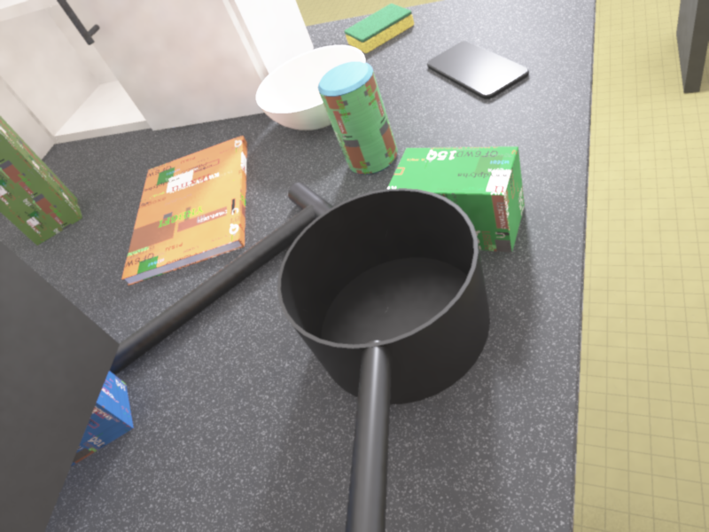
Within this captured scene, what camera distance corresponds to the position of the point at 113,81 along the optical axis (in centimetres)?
111.9

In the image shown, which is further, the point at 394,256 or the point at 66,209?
the point at 66,209

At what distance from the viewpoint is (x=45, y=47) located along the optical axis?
3.336ft

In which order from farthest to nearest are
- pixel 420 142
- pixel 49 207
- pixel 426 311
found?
pixel 49 207 → pixel 420 142 → pixel 426 311

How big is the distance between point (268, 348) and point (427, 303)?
0.166 meters

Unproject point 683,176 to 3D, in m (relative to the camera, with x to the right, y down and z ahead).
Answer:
(0.924, -0.250, 1.486)

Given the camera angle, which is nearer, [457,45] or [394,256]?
[394,256]

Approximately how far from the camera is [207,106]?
2.848 ft

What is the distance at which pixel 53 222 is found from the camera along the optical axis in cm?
79.9

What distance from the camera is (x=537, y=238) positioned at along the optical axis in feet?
1.696

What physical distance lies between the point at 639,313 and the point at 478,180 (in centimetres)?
98.3

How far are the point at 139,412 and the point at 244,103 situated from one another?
20.34 inches

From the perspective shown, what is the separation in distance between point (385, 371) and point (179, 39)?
64.6 cm

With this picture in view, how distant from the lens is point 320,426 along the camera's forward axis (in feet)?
1.501

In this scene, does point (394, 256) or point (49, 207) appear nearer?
point (394, 256)

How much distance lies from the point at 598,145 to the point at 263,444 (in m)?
1.568

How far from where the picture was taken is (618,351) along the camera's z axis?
3.998 ft

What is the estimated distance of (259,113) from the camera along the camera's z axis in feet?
2.805

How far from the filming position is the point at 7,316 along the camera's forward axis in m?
0.303

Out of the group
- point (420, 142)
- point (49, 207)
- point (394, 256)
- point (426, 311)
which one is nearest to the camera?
point (426, 311)

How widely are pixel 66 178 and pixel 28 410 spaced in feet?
2.410

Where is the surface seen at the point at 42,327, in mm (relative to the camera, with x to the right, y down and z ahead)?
(-191, 38, 324)

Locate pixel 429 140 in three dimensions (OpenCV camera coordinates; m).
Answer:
(0.095, -0.160, 0.674)
